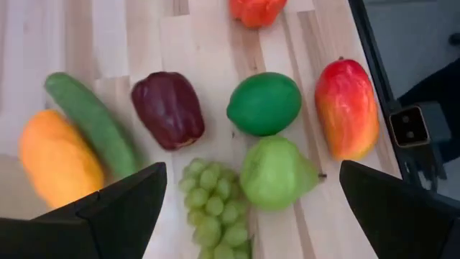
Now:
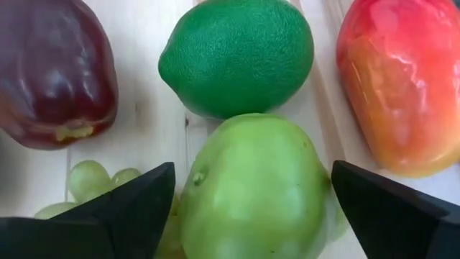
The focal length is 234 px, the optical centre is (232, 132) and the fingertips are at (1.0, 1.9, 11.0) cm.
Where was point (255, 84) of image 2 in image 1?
[273, 122]
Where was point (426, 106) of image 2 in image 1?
[354, 128]
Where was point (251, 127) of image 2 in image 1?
[275, 146]
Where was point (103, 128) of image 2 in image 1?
[195, 140]
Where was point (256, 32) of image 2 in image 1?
[274, 99]
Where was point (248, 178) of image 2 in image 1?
[274, 167]
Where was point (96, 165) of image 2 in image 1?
[202, 160]
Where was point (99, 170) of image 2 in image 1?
[204, 163]
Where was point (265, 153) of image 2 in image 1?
[280, 156]
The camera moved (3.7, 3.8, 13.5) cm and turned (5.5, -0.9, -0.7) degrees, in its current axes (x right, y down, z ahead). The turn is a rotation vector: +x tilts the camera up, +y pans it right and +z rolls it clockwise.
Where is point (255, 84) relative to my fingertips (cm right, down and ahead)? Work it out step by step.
Same point in image 1: (273, 122)
Lens distortion: small
Corrected for the turn = (273, 122) rotated by (-5.5, 0.9, 0.7) degrees = (277, 145)
Shift in y = 145 − 84 = 61 px
Pixels from centre = 145 − 132 = 13 px
Depth = (focal length × move down − pixels from centre × move ahead) ÷ shift = (234 × 3.8 − 13 × 13.5) ÷ 61 = (889.2 − 175.5) ÷ 61 = 713.7 ÷ 61 = 11.7 cm
Right of the camera = (x − centre x) × depth ÷ focal length = (255 − 232) × 11.7 ÷ 234 = 1.1 cm
Down from the camera = (y − centre y) × depth ÷ focal length = (84 − 132) × 11.7 ÷ 234 = -2.4 cm
From the fingertips = (right, down, depth) − fingertips = (1.1, -2.4, 11.7) − (1.0, 1.9, 11.0) = (0.1, -4.3, 0.7) cm
Would closing now pinch that exact spot? no
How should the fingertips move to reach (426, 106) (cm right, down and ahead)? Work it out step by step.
Same point in image 1: (354, 128)
Lens distortion: small
Corrected for the turn = (354, 128) rotated by (-5.5, 0.9, 0.7) degrees = (359, 152)
Shift in x = 359 − 426 = -67 px
Pixels from centre = 359 − 232 = 127 px
Depth = (focal length × move right − pixels from centre × move ahead) ÷ shift = (234 × 3.7 − 127 × 13.5) ÷ (-67) = (865.8 − 1714.5) ÷ (-67) = -848.7 ÷ (-67) = 12.7 cm
Right of the camera ≈ 10.8 cm
Down from the camera ≈ -1.4 cm
From the fingertips = (right, down, depth) − fingertips = (10.8, -1.4, 12.7) − (1.0, 1.9, 11.0) = (9.8, -3.3, 1.7) cm
Would closing now pinch that exact spot? no
